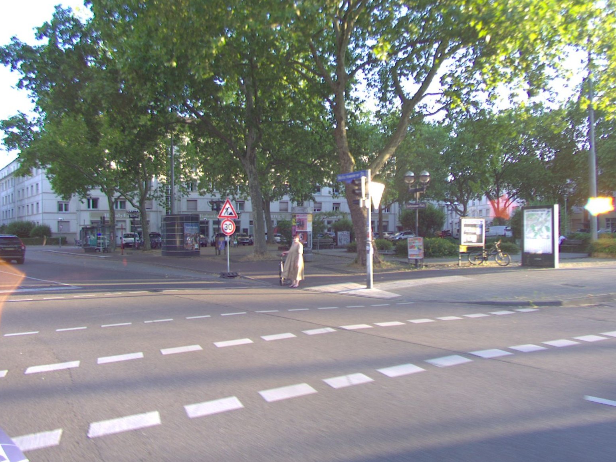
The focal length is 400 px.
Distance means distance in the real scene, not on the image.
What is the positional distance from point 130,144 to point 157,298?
16.3 metres

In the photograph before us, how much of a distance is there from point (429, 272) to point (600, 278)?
5.22 meters

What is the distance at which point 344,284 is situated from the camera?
40.9 feet

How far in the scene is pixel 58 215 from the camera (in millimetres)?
61578

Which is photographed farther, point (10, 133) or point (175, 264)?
point (10, 133)

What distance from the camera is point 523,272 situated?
14.1 metres

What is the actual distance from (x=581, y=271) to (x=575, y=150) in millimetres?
44037

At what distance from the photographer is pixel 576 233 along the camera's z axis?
86.0 ft

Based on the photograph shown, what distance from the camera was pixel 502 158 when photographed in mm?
20266

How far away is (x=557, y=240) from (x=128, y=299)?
15.1 metres

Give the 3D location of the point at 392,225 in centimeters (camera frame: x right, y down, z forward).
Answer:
(1638, -115, 7770)

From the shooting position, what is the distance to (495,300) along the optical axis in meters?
9.20

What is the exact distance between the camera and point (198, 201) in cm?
6186

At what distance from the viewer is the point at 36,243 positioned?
53.9 m

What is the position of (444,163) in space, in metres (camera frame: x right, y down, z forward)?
(17.75, -8.52, 51.83)

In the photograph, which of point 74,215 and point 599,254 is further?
point 74,215

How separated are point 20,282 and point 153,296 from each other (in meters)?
7.46

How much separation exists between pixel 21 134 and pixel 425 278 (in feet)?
97.6

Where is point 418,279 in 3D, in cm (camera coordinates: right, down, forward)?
(360, 154, 1302)

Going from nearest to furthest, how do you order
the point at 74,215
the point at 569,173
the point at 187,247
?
the point at 187,247, the point at 569,173, the point at 74,215

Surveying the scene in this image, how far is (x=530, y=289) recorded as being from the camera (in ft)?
34.5

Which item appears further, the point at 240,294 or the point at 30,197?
the point at 30,197

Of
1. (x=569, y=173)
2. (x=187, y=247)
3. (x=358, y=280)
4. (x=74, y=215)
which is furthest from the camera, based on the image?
(x=74, y=215)
